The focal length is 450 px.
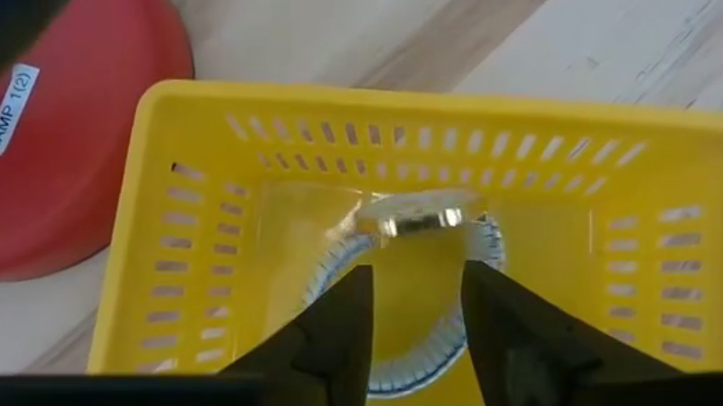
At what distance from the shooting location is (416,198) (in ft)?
0.456

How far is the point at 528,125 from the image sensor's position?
10.8cm

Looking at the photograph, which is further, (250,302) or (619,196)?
(250,302)

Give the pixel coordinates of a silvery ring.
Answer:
(413, 220)

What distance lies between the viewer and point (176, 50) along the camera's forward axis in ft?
0.573

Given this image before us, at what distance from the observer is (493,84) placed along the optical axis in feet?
0.550

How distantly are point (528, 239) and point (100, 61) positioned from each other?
0.165 m

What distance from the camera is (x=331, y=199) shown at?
16.5cm

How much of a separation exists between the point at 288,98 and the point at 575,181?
0.089 m

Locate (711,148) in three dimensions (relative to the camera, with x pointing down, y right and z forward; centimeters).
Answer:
(-1.3, 8.4, 10.2)

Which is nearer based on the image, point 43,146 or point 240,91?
point 240,91

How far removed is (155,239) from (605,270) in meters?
0.139

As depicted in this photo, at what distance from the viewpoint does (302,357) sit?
0.204 feet

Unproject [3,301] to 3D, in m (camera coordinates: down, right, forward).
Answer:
(0.038, -0.140, 0.178)

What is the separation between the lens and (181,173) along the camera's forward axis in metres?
0.136

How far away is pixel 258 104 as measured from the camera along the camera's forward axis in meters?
0.117

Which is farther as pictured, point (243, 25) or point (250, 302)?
point (243, 25)

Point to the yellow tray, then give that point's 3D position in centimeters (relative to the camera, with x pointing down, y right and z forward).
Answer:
(435, 144), at (-1.6, 2.1, 12.4)

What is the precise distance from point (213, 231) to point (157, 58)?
70 mm
